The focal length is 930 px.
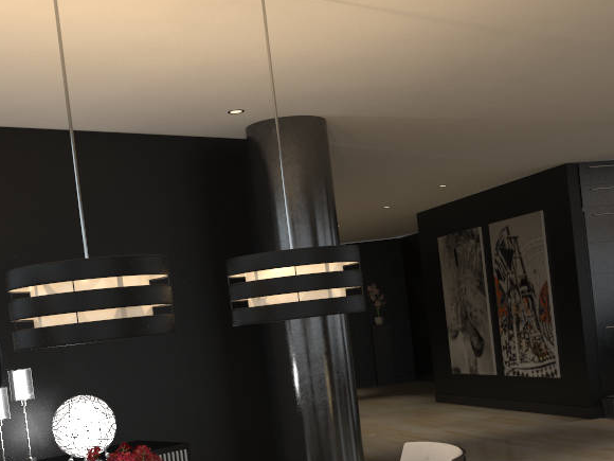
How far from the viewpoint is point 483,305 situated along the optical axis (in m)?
11.8

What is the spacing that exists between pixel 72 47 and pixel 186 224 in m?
2.19

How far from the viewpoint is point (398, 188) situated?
34.5 ft

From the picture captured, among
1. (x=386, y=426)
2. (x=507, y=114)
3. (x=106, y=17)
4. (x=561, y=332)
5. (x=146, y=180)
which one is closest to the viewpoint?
(x=106, y=17)

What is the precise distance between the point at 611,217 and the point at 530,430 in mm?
2479

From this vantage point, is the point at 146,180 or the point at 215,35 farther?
the point at 146,180

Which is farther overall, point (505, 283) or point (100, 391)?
point (505, 283)

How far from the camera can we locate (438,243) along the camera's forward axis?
12.8 meters

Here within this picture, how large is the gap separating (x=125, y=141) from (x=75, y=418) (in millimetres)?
1931

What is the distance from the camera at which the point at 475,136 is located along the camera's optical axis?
7787 mm

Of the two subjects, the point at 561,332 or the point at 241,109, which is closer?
the point at 241,109

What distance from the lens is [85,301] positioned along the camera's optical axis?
2.89m

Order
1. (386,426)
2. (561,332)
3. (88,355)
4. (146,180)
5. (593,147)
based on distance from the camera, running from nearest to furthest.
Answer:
1. (88,355)
2. (146,180)
3. (593,147)
4. (561,332)
5. (386,426)

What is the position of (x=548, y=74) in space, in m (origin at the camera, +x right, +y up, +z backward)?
(1.49, 0.95, -5.92)

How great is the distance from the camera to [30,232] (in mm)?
5623

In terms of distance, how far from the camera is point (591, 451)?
25.6ft

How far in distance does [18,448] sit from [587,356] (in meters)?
6.47

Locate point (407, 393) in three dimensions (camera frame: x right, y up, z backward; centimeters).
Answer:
(164, -267, -1512)

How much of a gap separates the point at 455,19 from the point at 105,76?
1755 millimetres

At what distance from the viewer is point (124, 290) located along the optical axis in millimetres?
2943

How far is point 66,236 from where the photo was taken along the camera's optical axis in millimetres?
5772

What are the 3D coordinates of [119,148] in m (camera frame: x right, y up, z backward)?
(-1.20, 0.51, -6.11)

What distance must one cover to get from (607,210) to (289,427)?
5399 mm
